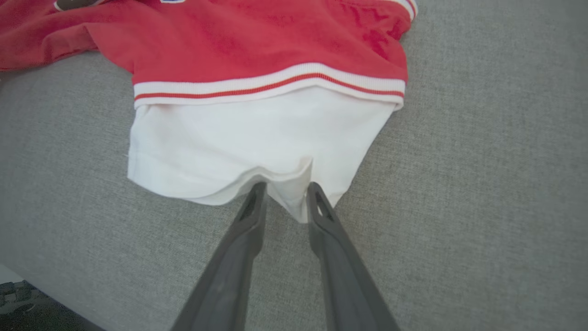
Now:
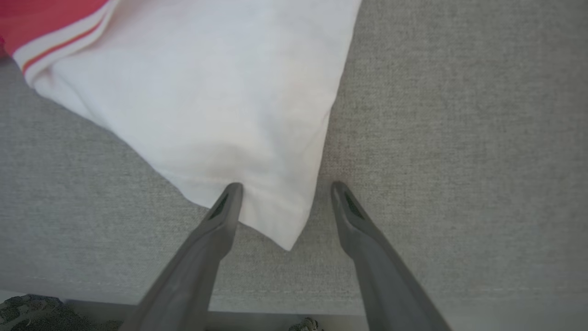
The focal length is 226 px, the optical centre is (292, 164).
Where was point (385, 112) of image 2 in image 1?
[433, 287]
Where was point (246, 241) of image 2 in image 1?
out of view
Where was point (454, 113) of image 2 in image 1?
[494, 306]
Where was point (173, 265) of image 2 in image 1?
on the gripper
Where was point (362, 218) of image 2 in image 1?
on the gripper
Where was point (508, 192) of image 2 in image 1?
out of view
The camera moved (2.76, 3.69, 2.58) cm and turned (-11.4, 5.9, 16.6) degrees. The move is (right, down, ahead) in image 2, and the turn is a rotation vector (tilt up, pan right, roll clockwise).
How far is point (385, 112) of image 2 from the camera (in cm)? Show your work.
In image 1: (433, 287)
Lens distortion: small
With the camera's turn undone = (433, 287) rotated by (11.4, -5.9, -16.6) degrees = (414, 194)
Shift in y = 194 − 112 = 82 px
Pixels from centre = 194 − 164 = 30 px
Depth = (focal length × move down − pixels from centre × move ahead) / shift = (226 × 3.69 − 30 × 2.58) / 82 = (833.94 − 77.4) / 82 = 756.54 / 82 = 9.2 cm
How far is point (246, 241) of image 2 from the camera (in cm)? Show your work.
In image 1: out of view, so can't triangulate
Depth by eye ≈ 10.1 cm
